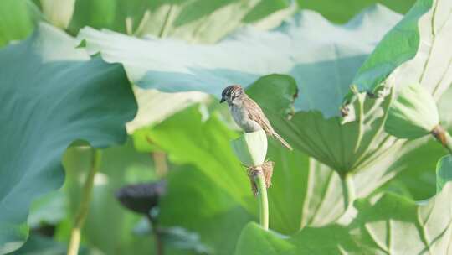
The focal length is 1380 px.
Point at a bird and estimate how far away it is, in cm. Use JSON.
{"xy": [249, 112], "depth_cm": 186.0}
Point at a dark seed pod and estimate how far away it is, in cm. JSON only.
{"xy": [141, 196], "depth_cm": 304.1}
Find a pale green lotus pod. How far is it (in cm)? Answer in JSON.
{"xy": [412, 113], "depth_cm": 199.2}
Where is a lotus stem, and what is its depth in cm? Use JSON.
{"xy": [262, 197], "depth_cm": 181.4}
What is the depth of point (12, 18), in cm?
279.8
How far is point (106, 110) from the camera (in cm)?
240.6
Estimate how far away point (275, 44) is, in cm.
255.9
